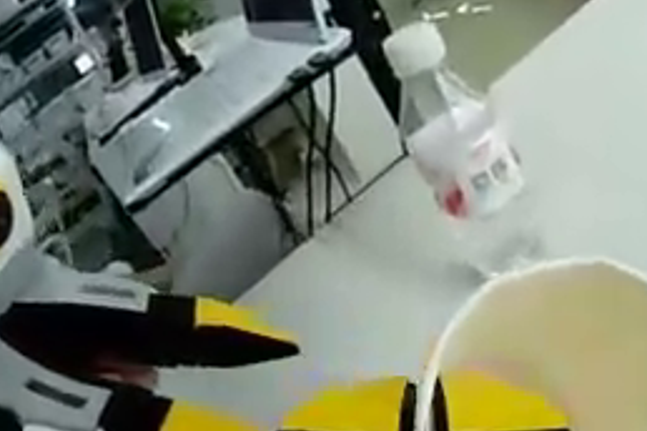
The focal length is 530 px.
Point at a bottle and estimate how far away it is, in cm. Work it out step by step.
Pixel: (460, 149)
Endpoints: (419, 169), (499, 127)
Size in pixels = √((499 − 419)² + (169 − 127)²) = 90 px
Real size ≈ 5.2 cm
Depth = focal length × real size / size in pixels = 530 × 5.2 / 90 = 30.6 cm
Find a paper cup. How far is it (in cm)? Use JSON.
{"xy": [593, 337], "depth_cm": 10.4}
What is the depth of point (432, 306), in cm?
35.3
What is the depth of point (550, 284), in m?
0.10
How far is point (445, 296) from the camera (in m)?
0.36
